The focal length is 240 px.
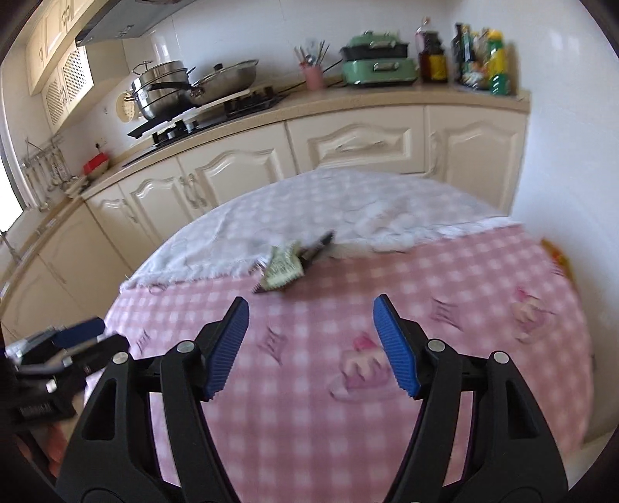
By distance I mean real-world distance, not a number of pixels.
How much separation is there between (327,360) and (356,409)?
4.5 cm

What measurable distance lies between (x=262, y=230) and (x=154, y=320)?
17.7 cm

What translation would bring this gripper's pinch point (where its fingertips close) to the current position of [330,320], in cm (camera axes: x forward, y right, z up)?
(5.8, 1.5, -3.0)

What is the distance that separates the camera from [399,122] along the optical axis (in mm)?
583

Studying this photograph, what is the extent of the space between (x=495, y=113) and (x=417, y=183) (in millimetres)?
552

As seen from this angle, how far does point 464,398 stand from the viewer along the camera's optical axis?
0.357ft

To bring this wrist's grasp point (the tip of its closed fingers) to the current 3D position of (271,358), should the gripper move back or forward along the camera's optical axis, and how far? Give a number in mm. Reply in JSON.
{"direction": "forward", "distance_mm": 41}

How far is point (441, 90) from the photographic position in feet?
1.74

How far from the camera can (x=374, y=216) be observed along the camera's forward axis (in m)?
0.27

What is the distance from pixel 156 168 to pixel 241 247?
72.3 centimetres

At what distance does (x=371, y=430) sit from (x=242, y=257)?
0.717 feet

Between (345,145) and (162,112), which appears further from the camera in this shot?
(162,112)

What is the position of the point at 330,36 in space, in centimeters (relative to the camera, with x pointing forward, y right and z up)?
(80.8, 9.4, 93.8)

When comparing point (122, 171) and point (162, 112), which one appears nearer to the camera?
point (122, 171)

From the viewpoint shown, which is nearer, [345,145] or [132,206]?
[345,145]

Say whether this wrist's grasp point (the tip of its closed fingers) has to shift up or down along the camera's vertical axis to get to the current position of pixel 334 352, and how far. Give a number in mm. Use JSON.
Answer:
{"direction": "down", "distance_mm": 49}

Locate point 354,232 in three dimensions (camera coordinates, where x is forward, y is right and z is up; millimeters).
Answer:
(260, 48, 7)

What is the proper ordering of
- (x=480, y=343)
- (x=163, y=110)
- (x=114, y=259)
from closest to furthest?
1. (x=480, y=343)
2. (x=163, y=110)
3. (x=114, y=259)

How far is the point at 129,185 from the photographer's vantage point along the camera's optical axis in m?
0.79

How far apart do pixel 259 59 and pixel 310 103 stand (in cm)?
65.0

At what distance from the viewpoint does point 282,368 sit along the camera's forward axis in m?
0.16

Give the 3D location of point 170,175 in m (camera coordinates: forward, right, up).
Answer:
(0.756, -0.522, 0.233)

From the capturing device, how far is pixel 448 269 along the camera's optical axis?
195 millimetres

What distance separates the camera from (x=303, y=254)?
241 millimetres

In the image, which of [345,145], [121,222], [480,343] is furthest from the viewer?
[121,222]

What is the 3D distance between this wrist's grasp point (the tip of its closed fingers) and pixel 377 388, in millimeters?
80

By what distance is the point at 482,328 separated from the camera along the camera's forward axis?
0.14 m
